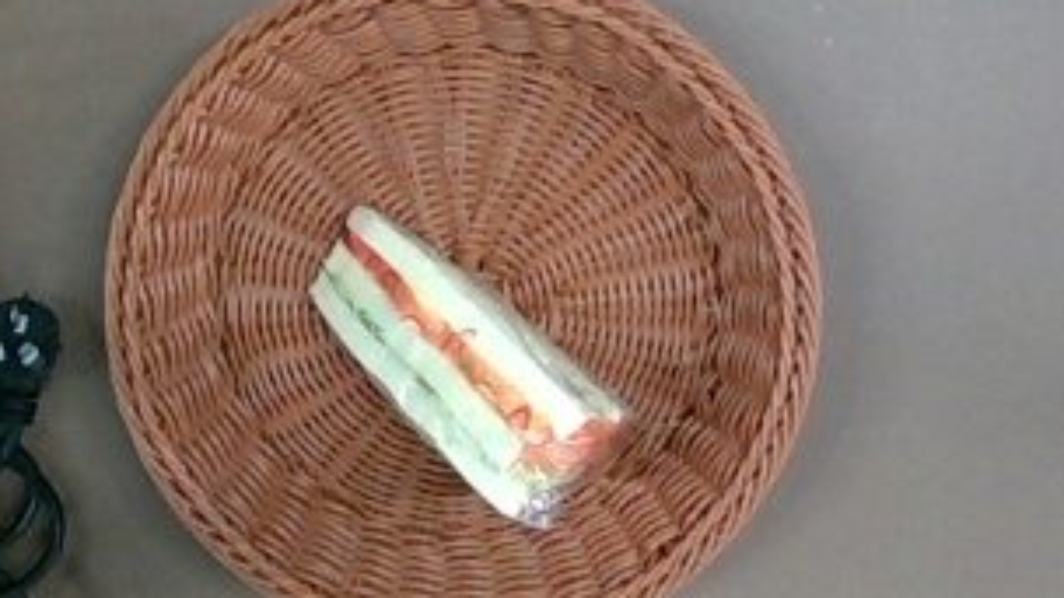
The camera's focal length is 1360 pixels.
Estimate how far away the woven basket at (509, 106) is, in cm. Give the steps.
Actual size ~ 28.9 cm
Edges: (106, 304), (817, 304)
Apparent size = 817 - 106 = 711 px
Distance = focal length * actual size / apparent size = 1360 * 28.9 / 711 = 55.3 cm
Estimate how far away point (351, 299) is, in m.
0.558
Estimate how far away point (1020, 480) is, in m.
0.627
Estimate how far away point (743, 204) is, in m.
0.559
